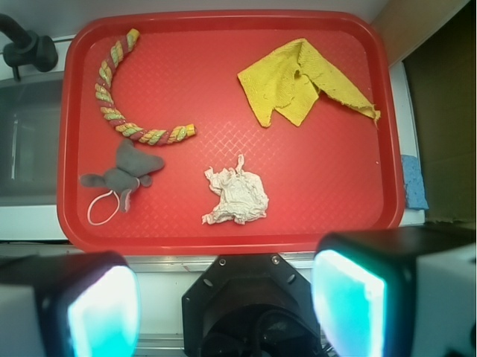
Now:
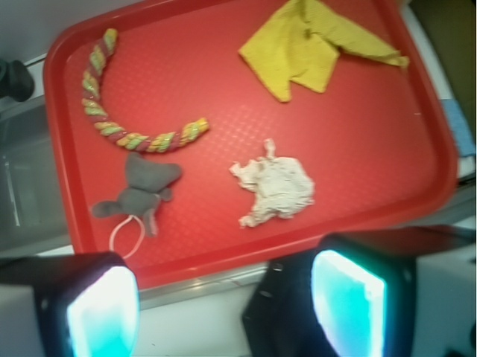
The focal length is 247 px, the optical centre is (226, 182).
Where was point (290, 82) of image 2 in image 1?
[273, 111]
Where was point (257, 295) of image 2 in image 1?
[200, 282]
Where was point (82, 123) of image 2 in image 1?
[90, 104]
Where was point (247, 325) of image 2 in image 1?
[185, 305]
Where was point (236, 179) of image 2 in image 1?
[208, 182]
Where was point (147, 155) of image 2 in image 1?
[138, 144]
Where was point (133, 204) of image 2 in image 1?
[116, 182]
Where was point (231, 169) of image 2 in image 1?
[205, 172]
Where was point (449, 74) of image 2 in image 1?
[418, 133]
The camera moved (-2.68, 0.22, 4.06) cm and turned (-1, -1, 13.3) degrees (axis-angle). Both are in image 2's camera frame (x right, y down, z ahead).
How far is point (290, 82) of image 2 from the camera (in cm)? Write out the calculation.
Match in image 1: (273, 111)
Lens distortion: small
Corrected for the turn = (273, 111) rotated by (1, 1, -13.3) degrees = (259, 97)
Shift in x = 259 - 290 = -31 px
Pixels from centre = 259 - 226 = 33 px
Depth = (focal length × move right - pixels from centre × move ahead) / shift = (247 × (-2.68) - 33 × 4.06) / (-31) = (-661.96 - 133.98) / (-31) = -795.94 / (-31) = 25.7 cm
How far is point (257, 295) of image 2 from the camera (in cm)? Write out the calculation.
Match in image 1: (200, 282)
Lens distortion: small
Corrected for the turn = (200, 282) rotated by (1, 1, -13.3) degrees = (227, 280)
Shift in x = 227 - 257 = -30 px
Pixels from centre = 227 - 226 = 1 px
Depth = (focal length × move right - pixels from centre × move ahead) / shift = (247 × (-2.68) - 1 × 4.06) / (-30) = (-661.96 - 4.06) / (-30) = -666.02 / (-30) = 22.2 cm
